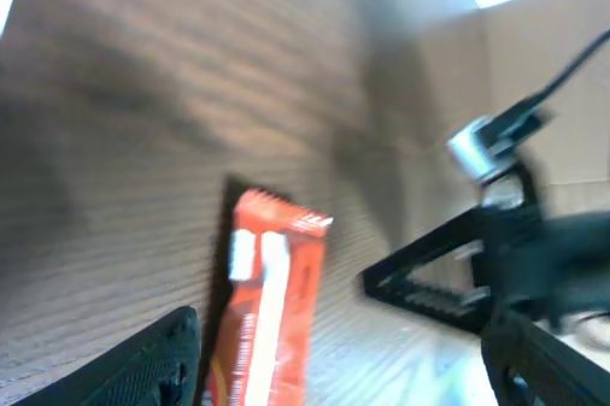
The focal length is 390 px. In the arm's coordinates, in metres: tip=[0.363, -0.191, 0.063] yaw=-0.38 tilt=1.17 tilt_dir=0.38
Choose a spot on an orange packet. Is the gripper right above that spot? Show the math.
Orange packet: pixel (257, 375)
Where the gripper would land: (138, 312)
Gap right in the image ≈ 0.045 m
Gap up in the image ≈ -0.027 m
Image right, in the arm's axes = (cos(yaw), sin(yaw)) = (cos(-0.38), sin(-0.38)) = (0.929, -0.371)
Image up, in the arm's axes = (-sin(yaw), cos(yaw)) = (0.371, 0.929)
Move = gap right * image right + gap up * image up = 0.045 * (0.929, -0.371) + (-0.027) * (0.371, 0.929) = (0.032, -0.042) m
Goal = tip + move = (0.363, -0.191) + (0.032, -0.042) = (0.395, -0.233) m
Distance to move = sqrt(0.032^2 + (-0.042)^2) = 0.053 m
Lined up (within 0.02 m)? 0.053 >= 0.02, so no
